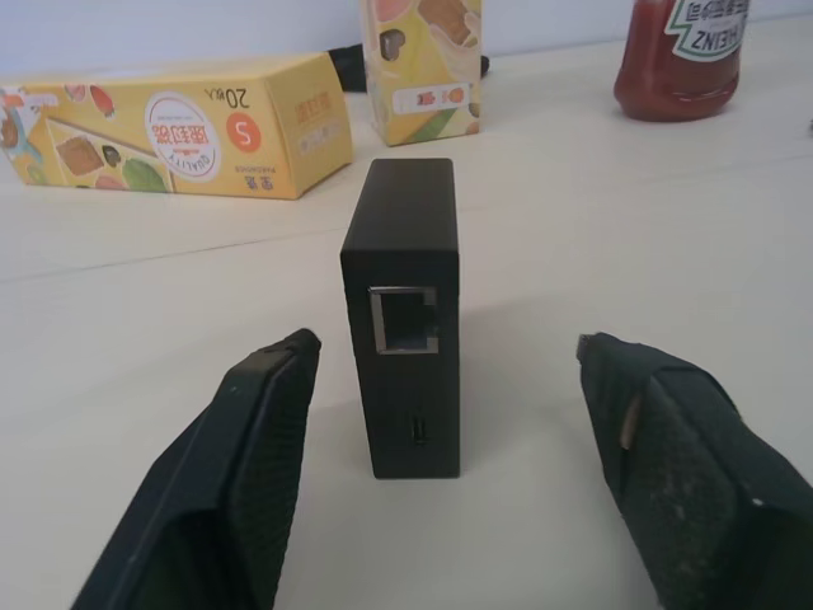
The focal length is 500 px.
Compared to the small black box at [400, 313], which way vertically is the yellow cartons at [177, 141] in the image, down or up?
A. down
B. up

B

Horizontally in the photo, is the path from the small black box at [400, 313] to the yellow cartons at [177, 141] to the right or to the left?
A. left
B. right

A

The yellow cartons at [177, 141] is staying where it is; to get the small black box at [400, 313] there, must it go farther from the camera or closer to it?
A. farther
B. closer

A

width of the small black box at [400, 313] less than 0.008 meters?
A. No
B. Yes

A

